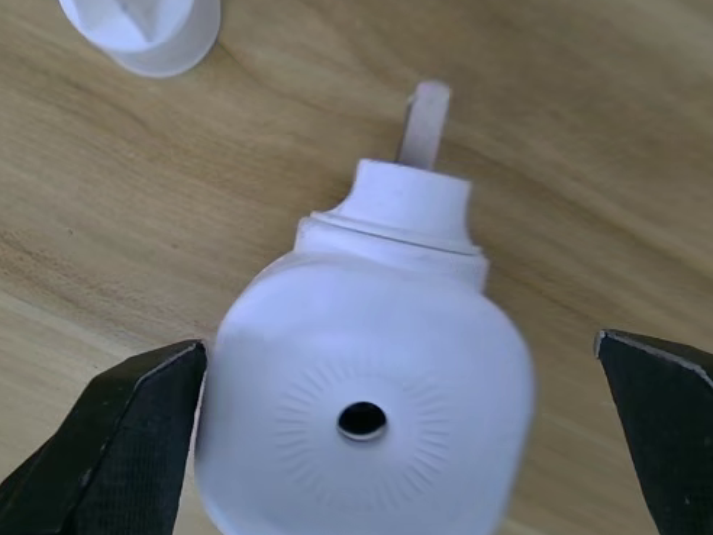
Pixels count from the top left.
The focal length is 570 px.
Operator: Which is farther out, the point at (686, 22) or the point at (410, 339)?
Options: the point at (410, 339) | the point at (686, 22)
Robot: the point at (686, 22)
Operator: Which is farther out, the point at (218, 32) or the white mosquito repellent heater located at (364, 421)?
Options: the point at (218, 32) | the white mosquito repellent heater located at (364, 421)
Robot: the point at (218, 32)
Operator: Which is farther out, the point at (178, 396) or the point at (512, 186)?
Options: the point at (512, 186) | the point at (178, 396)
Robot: the point at (512, 186)
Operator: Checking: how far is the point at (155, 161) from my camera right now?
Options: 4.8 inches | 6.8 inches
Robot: 4.8 inches
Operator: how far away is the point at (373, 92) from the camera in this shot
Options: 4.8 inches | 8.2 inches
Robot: 4.8 inches
